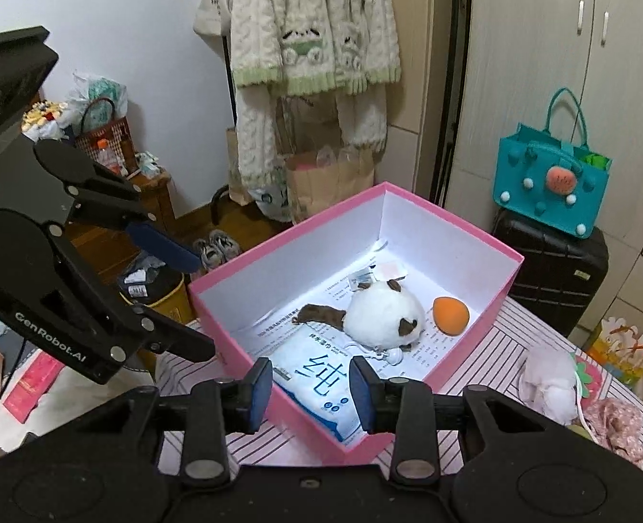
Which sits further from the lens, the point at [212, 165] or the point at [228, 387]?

the point at [212, 165]

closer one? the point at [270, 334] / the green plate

No green plate in view, so I can't say.

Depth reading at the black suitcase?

803 mm

